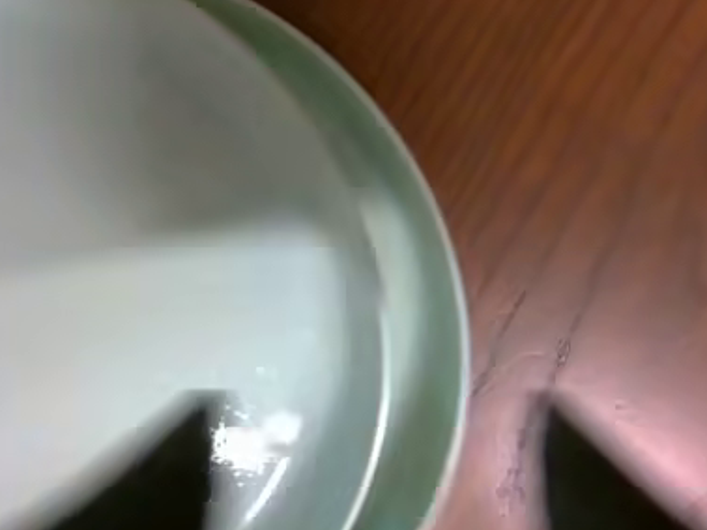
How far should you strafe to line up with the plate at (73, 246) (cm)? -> 7.2 left
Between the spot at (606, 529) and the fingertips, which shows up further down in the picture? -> the spot at (606, 529)
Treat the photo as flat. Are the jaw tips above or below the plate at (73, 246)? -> below
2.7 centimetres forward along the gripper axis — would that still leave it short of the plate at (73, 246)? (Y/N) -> Y
